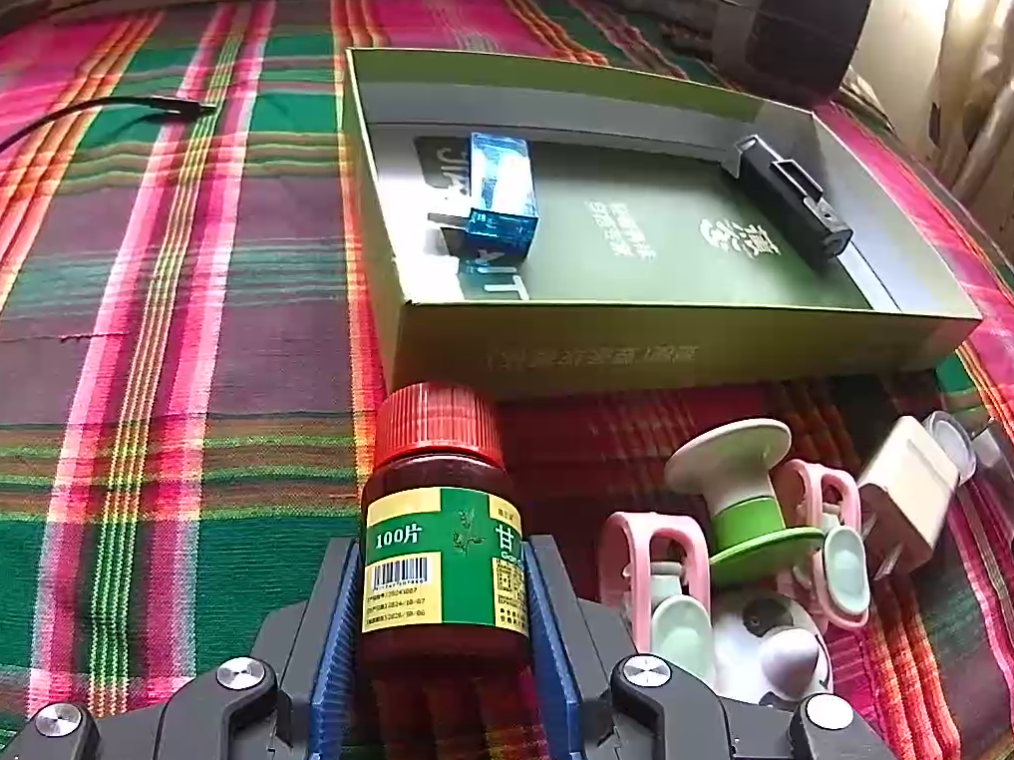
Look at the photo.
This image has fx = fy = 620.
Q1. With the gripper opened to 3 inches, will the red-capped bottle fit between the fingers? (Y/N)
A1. Y

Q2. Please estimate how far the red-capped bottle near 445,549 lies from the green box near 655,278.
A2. 5.5 inches

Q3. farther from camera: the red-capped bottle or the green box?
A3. the green box

